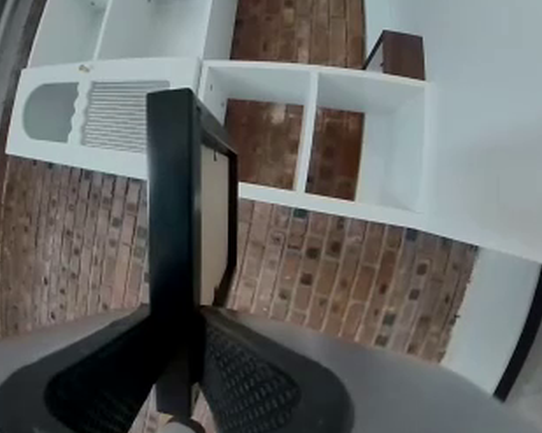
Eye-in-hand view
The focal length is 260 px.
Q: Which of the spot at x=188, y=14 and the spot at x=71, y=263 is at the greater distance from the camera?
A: The spot at x=71, y=263.
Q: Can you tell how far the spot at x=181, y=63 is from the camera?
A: Roughly 50.8 cm.
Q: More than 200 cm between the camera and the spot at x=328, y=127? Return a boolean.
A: False
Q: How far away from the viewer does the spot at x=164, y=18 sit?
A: Roughly 73.5 cm.
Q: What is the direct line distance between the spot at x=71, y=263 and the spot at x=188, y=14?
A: Roughly 111.0 cm.
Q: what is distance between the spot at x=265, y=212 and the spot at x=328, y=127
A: Roughly 33.3 cm.
